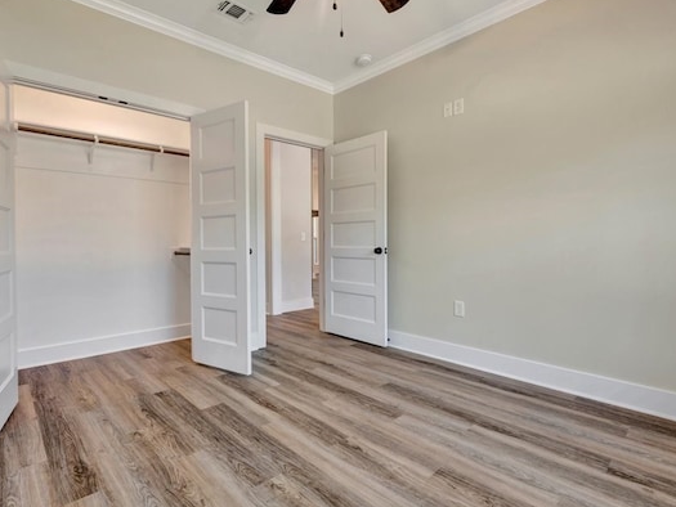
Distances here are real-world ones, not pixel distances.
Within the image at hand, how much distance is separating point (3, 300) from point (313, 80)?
3.29 meters

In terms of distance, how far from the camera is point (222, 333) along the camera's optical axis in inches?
112

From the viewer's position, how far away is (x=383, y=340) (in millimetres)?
3496

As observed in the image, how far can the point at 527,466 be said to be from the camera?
1.78 meters

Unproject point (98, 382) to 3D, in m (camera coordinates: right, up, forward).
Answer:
(-1.77, -0.95, 2.52)

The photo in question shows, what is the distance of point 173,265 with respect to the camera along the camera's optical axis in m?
3.64

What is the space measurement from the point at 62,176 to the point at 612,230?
4219 millimetres

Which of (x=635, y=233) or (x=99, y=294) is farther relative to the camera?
(x=99, y=294)

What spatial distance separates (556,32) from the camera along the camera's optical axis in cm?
254

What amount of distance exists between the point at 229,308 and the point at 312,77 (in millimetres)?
2571

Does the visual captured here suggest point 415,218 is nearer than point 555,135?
No

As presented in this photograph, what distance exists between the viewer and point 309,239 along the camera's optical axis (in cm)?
547

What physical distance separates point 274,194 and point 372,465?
391cm

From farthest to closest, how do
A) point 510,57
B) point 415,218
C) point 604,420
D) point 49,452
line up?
point 415,218
point 510,57
point 604,420
point 49,452

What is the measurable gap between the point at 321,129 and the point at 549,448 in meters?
3.36

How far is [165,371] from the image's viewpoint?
2.79 metres

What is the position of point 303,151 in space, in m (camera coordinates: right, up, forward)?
(-0.56, 1.58, 5.38)

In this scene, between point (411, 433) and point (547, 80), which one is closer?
point (411, 433)

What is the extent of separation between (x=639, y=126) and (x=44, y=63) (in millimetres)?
3802

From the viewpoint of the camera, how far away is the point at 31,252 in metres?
2.80

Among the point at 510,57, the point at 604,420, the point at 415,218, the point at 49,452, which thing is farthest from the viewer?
the point at 415,218

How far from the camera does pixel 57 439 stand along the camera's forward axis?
1.80 meters

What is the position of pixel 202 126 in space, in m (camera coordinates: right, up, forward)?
(-1.15, 1.08, 2.89)
